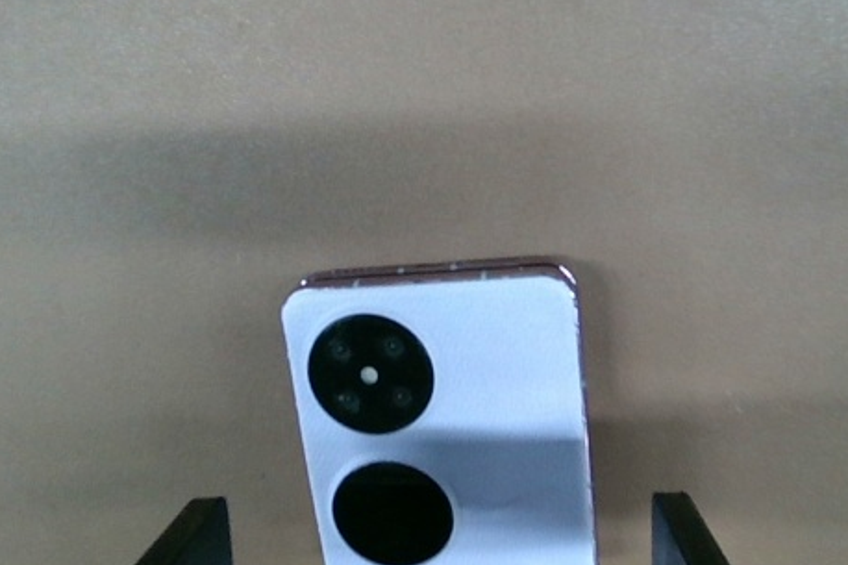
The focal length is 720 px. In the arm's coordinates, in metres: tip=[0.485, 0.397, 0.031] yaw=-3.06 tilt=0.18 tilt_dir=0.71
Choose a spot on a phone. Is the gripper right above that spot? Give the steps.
Phone: pixel (448, 432)
Spot straight below the gripper: (456, 468)
Gap right in the image ≈ -0.002 m
Gap up in the image ≈ 0.010 m
Image right, in the arm's axes = (cos(yaw), sin(yaw)) = (cos(-3.06), sin(-3.06)) = (-0.997, -0.082)
Image up, in the arm's axes = (-sin(yaw), cos(yaw)) = (0.082, -0.997)
Move = gap right · image right + gap up · image up = -0.002 · (-0.997, -0.082) + 0.010 · (0.082, -0.997) = (0.003, -0.010) m
Target = tip + move = (0.485, 0.397) + (0.003, -0.010) = (0.488, 0.387) m
Length of the move = √(0.003² + (-0.010)²) = 0.010 m
Lined up (within 0.02 m)? 0.010 < 0.02, so yes
